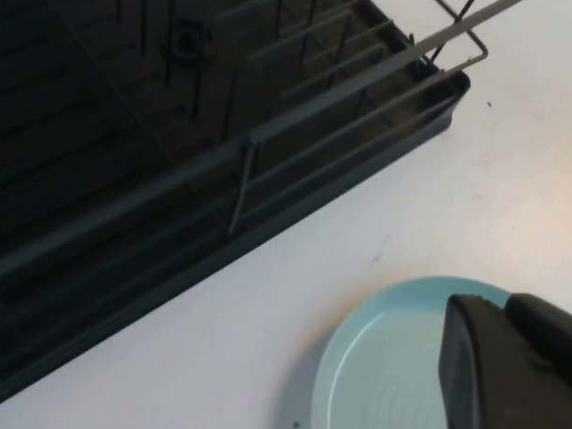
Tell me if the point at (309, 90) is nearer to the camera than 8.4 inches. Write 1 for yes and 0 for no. 0
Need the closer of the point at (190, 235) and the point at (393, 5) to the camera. The point at (190, 235).
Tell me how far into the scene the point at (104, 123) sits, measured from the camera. Approx. 16.4 inches.
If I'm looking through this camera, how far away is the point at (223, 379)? Approx. 13.5 inches.
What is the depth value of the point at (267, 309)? Approx. 14.3 inches.
